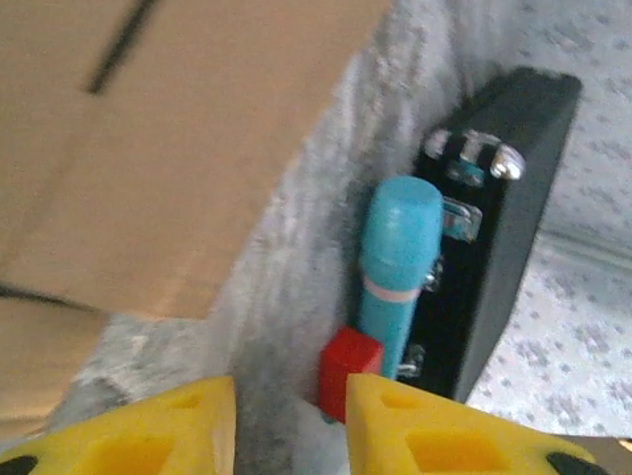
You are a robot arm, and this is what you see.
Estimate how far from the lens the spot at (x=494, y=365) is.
Roughly 0.838 m.
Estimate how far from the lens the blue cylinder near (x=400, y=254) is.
Roughly 0.301 m.
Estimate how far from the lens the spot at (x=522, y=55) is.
Roughly 0.553 m.
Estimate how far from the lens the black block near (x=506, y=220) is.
Roughly 0.356 m.
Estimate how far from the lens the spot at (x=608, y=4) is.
Roughly 0.452 m.
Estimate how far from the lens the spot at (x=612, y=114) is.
Roughly 0.574 m.
